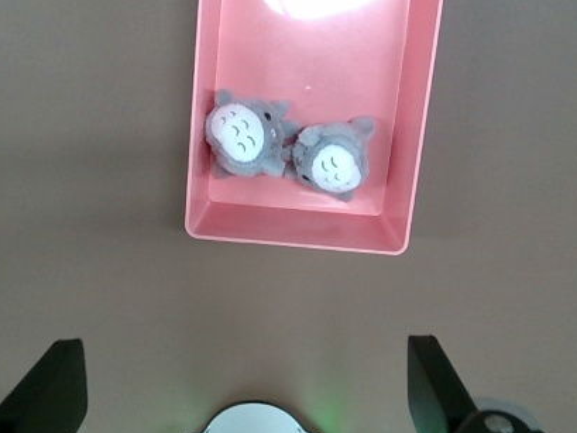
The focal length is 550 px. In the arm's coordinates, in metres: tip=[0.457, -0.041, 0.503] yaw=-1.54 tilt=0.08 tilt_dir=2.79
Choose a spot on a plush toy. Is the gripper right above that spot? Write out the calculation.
Plush toy: pixel (246, 130)
Where the gripper would land: (281, 119)
Gap right in the image ≈ -0.038 m
Gap up in the image ≈ -0.004 m
Image right, in the arm's axes = (cos(yaw), sin(yaw)) = (cos(-1.54), sin(-1.54)) = (0.031, -1.000)
Image up, in the arm's axes = (-sin(yaw), cos(yaw)) = (1.000, 0.031)
Move = gap right × image right + gap up × image up = -0.038 × (0.031, -1.000) + (-0.004) × (1.000, 0.031) = (-0.005, 0.038) m
Goal = tip + move = (0.457, -0.041) + (-0.005, 0.038) = (0.452, -0.003) m
Length of the move = √((-0.005)² + 0.038²) = 0.038 m
Lined up (within 0.02 m)? 0.038 ≥ 0.02, so no
